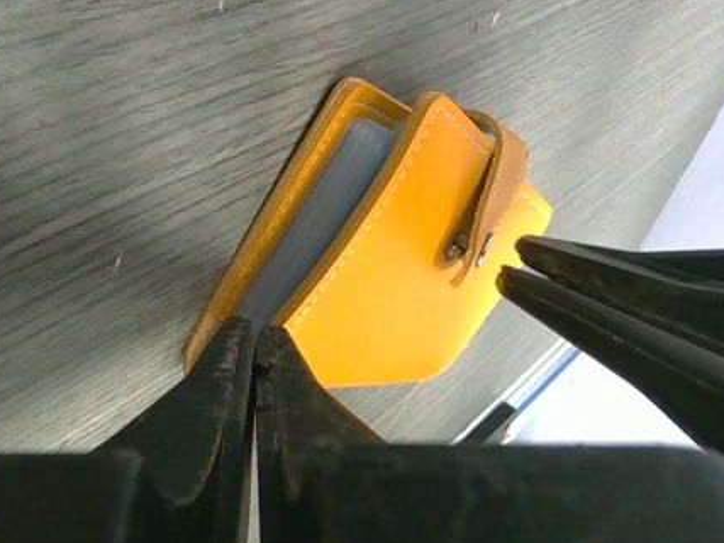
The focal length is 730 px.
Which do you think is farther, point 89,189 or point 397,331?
point 397,331

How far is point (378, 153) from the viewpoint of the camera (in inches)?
5.92

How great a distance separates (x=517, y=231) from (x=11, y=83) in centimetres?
15.4

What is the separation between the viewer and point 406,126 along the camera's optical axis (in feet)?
0.48

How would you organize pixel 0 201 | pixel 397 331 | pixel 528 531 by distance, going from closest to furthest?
pixel 528 531 < pixel 0 201 < pixel 397 331

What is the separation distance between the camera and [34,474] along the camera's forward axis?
0.105 feet

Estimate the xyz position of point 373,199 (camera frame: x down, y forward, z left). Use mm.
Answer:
(-14, 146, -2)

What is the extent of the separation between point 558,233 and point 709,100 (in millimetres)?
178

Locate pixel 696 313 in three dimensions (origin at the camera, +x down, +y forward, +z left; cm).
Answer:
(0.8, 15.1, -6.4)

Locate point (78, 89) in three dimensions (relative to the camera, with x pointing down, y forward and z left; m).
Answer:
(-0.025, 0.096, 0.039)

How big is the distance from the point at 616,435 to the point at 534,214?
57.3cm

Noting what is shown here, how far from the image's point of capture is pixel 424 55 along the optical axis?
16.6 centimetres

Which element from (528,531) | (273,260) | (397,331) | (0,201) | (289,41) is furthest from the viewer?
(397,331)

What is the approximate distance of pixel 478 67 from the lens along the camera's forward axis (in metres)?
0.19

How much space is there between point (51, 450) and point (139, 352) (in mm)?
25

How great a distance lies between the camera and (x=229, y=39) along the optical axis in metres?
0.11

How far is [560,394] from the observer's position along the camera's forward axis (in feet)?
2.28

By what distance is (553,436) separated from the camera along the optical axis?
2.537ft

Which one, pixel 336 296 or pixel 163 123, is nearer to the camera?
pixel 163 123

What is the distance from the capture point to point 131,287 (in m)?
0.13

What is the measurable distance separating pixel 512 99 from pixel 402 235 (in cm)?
8.2

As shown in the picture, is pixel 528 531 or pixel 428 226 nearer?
pixel 528 531

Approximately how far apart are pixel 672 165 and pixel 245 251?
423 mm
